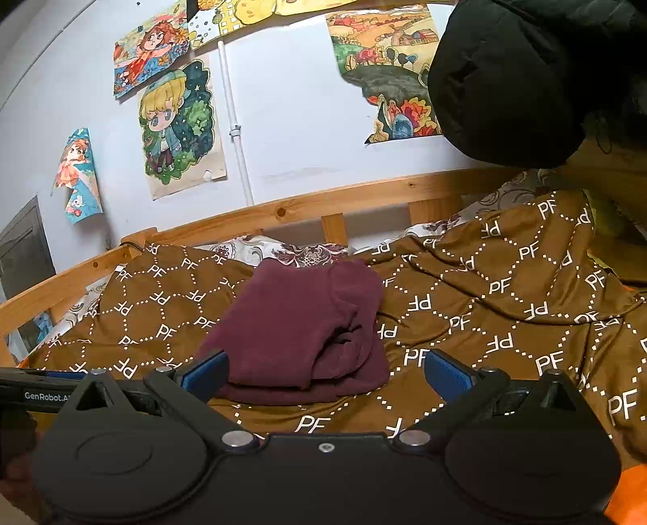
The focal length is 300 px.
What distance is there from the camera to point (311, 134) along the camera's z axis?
65.6 cm

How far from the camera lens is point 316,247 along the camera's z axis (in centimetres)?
65.1

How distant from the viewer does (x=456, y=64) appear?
30.8 centimetres

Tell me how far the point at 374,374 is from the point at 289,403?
0.102m

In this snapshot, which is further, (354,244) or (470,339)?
(354,244)

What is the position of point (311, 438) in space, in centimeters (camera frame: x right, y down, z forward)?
(-0.4, 3.4, 5.6)

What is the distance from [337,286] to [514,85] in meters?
0.363

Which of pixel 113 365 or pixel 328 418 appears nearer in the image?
pixel 328 418

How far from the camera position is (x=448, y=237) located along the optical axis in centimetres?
44.4

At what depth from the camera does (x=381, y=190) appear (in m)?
0.614

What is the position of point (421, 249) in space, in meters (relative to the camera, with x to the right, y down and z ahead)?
(0.154, -0.047, 0.480)

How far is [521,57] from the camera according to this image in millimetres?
227

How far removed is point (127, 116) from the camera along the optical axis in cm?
69.6

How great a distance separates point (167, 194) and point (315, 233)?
47.2cm

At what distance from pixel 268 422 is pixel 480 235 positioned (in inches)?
15.42

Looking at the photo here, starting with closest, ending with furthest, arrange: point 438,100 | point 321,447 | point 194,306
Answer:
point 321,447 < point 438,100 < point 194,306

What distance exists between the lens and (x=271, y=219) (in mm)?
677

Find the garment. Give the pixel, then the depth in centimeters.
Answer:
(299, 323), 36.5 centimeters
